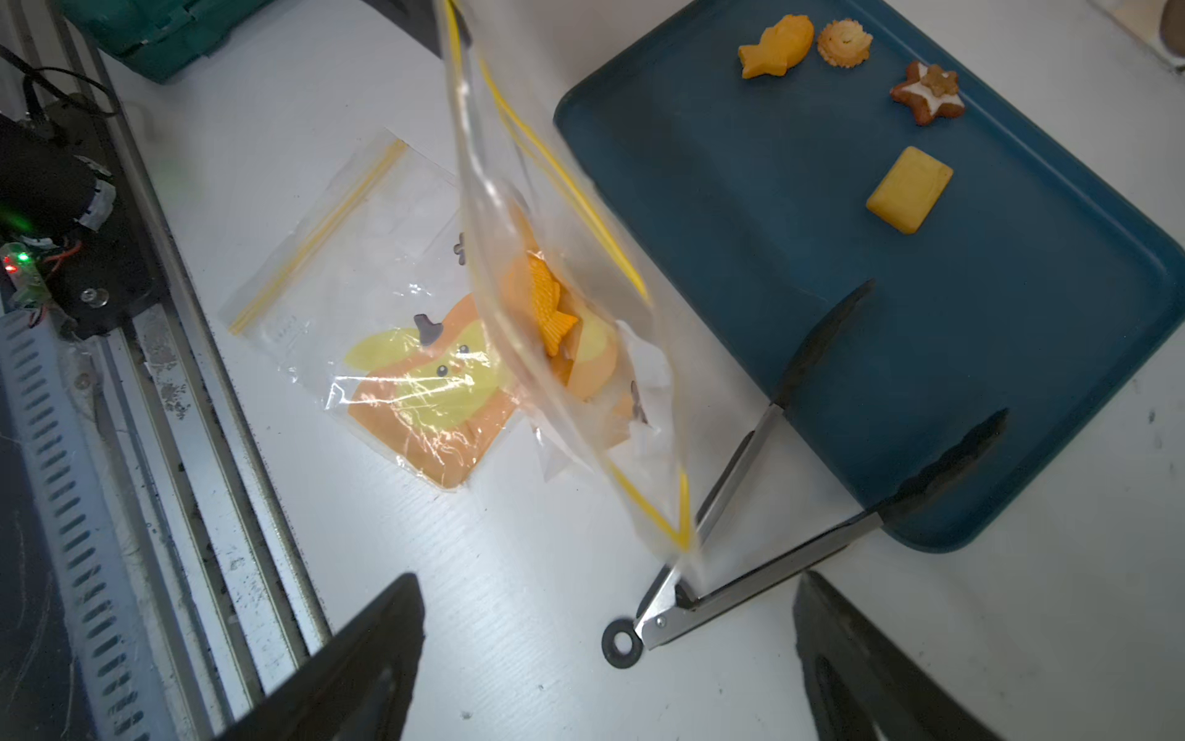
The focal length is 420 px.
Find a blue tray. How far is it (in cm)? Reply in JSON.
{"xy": [1026, 299], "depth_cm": 27.2}
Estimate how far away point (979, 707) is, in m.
0.226
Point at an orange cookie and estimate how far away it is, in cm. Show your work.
Position in the image: (845, 42)
Edge pixels: (818, 38), (869, 47)
Size in the image = sqrt((869 - 818)**2 + (47 - 38)**2) = 52 px
Actual size ~ 3.8 cm
Distance = focal length * actual size / size in the image = 420 * 3.8 / 52 = 30.7 cm
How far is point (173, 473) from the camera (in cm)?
27.6
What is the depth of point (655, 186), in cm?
30.3
